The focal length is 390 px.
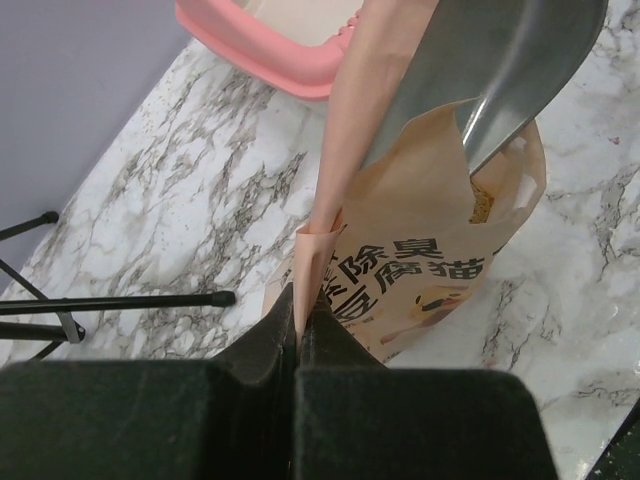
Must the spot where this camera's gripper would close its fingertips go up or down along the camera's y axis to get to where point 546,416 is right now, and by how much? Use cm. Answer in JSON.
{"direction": "down", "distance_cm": 11.3}

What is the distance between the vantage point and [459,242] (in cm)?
17.7

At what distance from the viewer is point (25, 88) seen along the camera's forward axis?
1.683 feet

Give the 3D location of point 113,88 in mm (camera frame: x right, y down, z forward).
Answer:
(-319, -238, 591)

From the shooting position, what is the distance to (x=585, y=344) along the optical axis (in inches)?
11.82

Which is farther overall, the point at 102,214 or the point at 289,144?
the point at 102,214

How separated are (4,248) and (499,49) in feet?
2.324

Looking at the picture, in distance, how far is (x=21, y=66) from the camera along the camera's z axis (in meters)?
0.499

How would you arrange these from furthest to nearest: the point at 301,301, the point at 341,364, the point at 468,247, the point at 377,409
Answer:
the point at 468,247
the point at 301,301
the point at 341,364
the point at 377,409

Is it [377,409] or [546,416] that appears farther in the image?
[546,416]

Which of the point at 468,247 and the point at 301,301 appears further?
the point at 468,247

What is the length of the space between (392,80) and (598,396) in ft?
1.027

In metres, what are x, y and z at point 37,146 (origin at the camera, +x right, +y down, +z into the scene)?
(-0.411, -0.142, 0.557)

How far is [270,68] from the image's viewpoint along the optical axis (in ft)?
1.303

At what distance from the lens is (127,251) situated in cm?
52.8

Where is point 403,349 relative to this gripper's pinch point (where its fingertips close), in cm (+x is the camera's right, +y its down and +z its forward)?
(7.7, 7.3, 19.3)

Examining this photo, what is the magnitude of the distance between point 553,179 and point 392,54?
0.322 meters

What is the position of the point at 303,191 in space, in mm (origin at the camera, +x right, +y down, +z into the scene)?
(-22, -60, 446)

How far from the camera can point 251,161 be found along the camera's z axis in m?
0.491

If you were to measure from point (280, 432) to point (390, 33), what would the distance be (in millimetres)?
81

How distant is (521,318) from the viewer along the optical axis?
32.3 centimetres

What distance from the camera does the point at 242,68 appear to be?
16.78 inches

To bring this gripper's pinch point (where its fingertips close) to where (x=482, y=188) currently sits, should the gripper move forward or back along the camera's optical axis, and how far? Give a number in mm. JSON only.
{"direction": "forward", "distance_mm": 36}

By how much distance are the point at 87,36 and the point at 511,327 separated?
0.633 metres

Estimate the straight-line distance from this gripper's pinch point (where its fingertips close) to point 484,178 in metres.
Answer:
0.106

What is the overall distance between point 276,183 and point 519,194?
324 millimetres

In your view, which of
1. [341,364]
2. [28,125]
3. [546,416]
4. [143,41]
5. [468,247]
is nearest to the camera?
[341,364]
